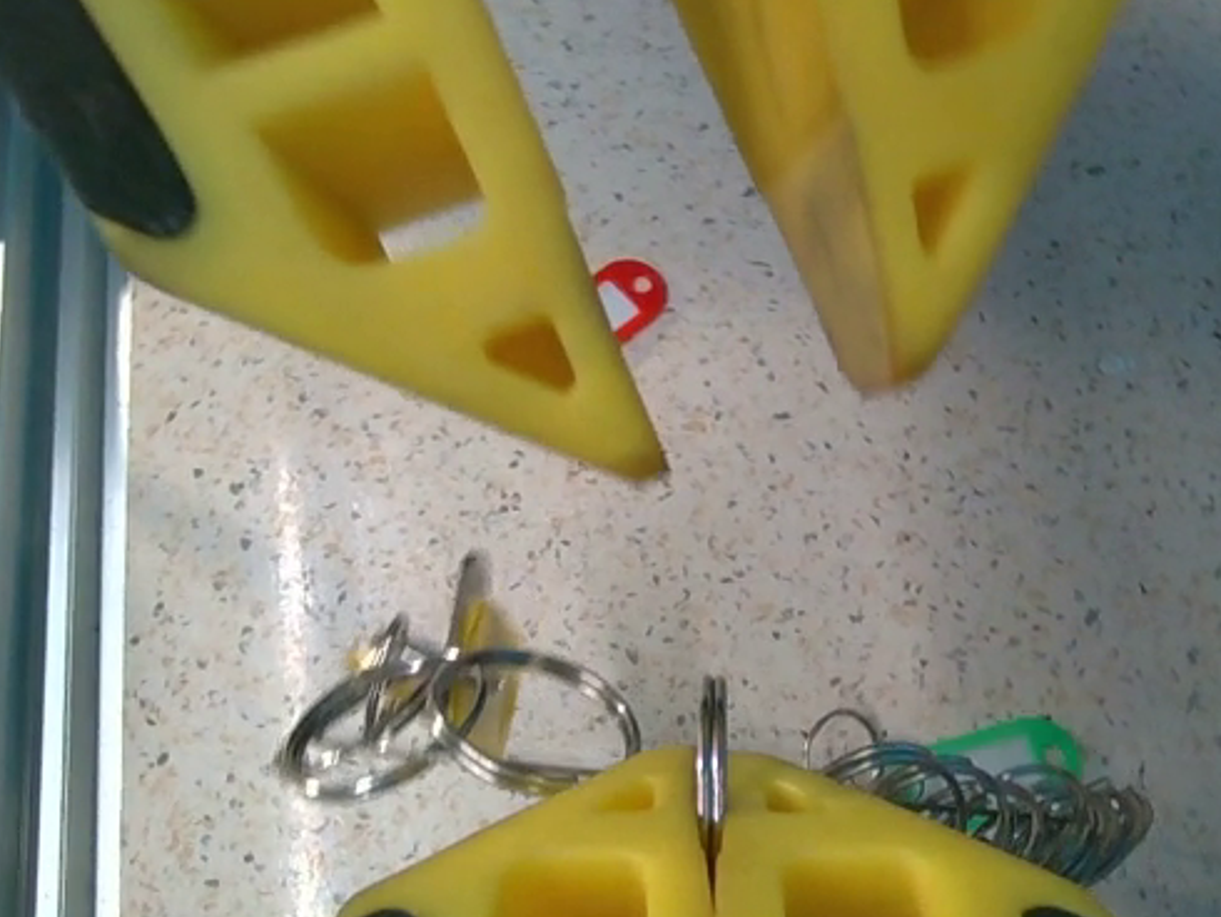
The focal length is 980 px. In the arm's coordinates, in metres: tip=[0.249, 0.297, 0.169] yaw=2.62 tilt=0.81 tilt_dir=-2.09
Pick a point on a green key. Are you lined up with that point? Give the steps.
Green key: pixel (1010, 748)
Going straight down, the gripper lands at: (720, 799)
Error right in the image ≈ 0.072 m
Error up in the image ≈ 0.011 m
Image right, in the arm's axes = (cos(yaw), sin(yaw)) = (cos(2.62), sin(2.62)) = (-0.867, 0.498)
Image up, in the arm's axes = (-sin(yaw), cos(yaw)) = (-0.498, -0.867)
Move = error right × image right + error up × image up = 0.072 × (-0.867, 0.498) + 0.011 × (-0.498, -0.867) = (-0.068, 0.026) m
New position = tip + move = (0.249, 0.297) + (-0.068, 0.026) = (0.181, 0.323) m
Length of the move = √((-0.068)² + 0.026²) = 0.073 m
Lined up (within 0.02 m)? 0.073 ≥ 0.02, so no
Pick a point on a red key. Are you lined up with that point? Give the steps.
Red key: pixel (626, 297)
Going straight down, the gripper lands at: (720, 799)
Error right in the image ≈ -0.025 m
Error up in the image ≈ 0.138 m
Image right, in the arm's axes = (cos(yaw), sin(yaw)) = (cos(2.62), sin(2.62)) = (-0.867, 0.498)
Image up, in the arm's axes = (-sin(yaw), cos(yaw)) = (-0.498, -0.867)
Move = error right × image right + error up × image up = -0.025 × (-0.867, 0.498) + 0.138 × (-0.498, -0.867) = (-0.047, -0.132) m
New position = tip + move = (0.249, 0.297) + (-0.047, -0.132) = (0.202, 0.165) m
Length of the move = √((-0.047)² + (-0.132)²) = 0.140 m
Lined up (within 0.02 m)? 0.140 ≥ 0.02, so no
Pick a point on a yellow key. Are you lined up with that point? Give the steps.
Yellow key: pixel (469, 626)
Going straight down, the gripper lands at: (720, 799)
Error right in the image ≈ -0.065 m
Error up in the image ≈ 0.043 m
Image right, in the arm's axes = (cos(yaw), sin(yaw)) = (cos(2.62), sin(2.62)) = (-0.867, 0.498)
Image up, in the arm's axes = (-sin(yaw), cos(yaw)) = (-0.498, -0.867)
Move = error right × image right + error up × image up = -0.065 × (-0.867, 0.498) + 0.043 × (-0.498, -0.867) = (0.035, -0.070) m
New position = tip + move = (0.249, 0.297) + (0.035, -0.070) = (0.284, 0.227) m
Length of the move = √(0.035² + (-0.070)²) = 0.078 m
Lined up (within 0.02 m)? 0.078 ≥ 0.02, so no
